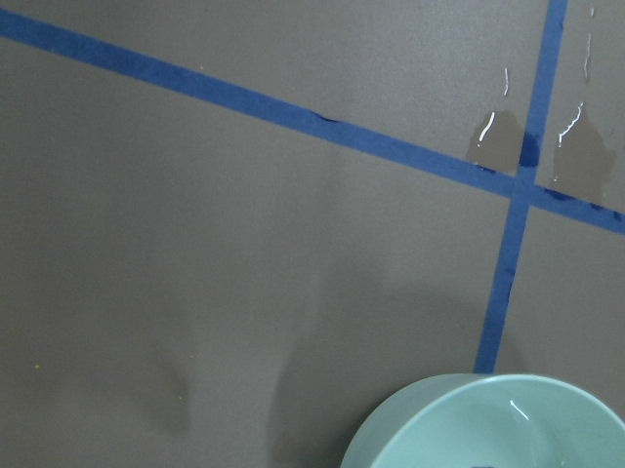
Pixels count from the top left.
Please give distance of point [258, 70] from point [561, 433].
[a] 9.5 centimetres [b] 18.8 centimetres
b
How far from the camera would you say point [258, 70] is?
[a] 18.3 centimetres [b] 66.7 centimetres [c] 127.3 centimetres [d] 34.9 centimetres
a
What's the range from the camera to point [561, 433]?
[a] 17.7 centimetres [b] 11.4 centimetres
a
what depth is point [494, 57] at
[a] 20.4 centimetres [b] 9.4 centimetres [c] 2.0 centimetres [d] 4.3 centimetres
a
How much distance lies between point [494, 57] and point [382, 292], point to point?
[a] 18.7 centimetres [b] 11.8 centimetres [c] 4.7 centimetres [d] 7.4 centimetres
b
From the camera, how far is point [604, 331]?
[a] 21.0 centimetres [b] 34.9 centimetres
a
